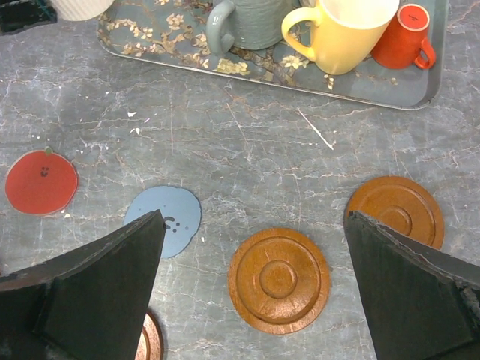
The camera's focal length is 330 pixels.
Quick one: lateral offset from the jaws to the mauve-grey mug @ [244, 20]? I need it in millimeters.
Roughly 13 mm to the left.
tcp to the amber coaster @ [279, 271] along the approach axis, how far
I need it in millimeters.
64 mm in the pointing direction.
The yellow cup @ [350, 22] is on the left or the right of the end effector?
I'm going with right.
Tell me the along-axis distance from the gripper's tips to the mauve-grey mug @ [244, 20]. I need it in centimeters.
About 29.3 cm, forward only.
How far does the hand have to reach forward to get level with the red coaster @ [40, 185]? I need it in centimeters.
Approximately 15.7 cm.
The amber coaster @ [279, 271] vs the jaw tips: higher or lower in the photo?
The amber coaster @ [279, 271] is lower in the photo.
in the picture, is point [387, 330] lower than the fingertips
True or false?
True.
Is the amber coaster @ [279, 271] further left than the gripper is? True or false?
false
